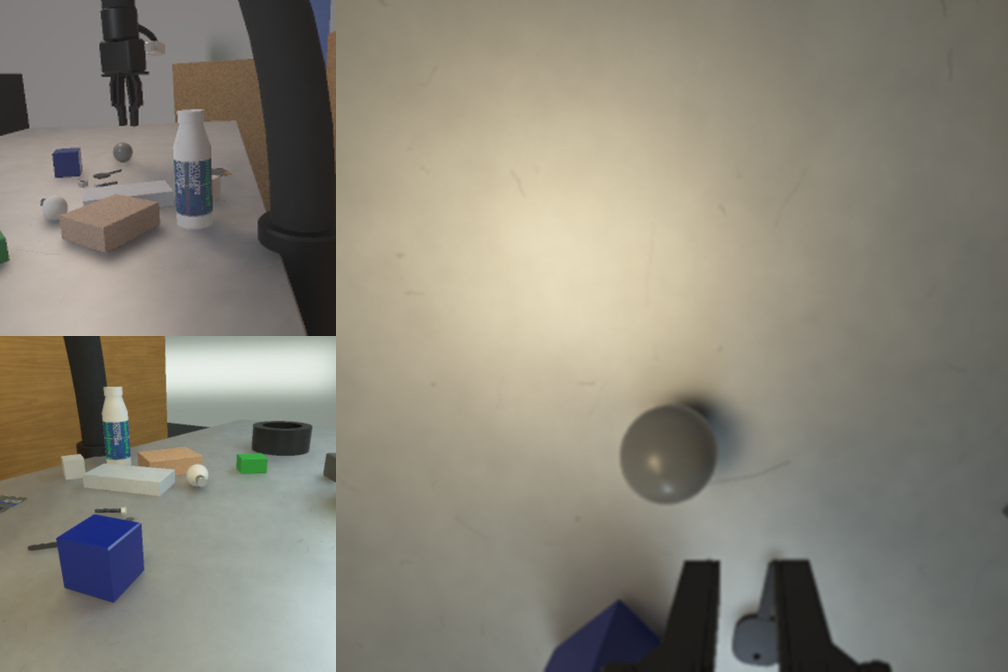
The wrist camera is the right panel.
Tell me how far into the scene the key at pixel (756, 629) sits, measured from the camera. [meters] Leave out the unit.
0.243
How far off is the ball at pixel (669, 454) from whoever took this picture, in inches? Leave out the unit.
7.6
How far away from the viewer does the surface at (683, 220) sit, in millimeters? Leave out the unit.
215
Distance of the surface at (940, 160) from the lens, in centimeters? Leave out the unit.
19.1
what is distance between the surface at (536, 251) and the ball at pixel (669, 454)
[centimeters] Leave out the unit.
11.0
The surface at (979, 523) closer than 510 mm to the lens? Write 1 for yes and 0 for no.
1
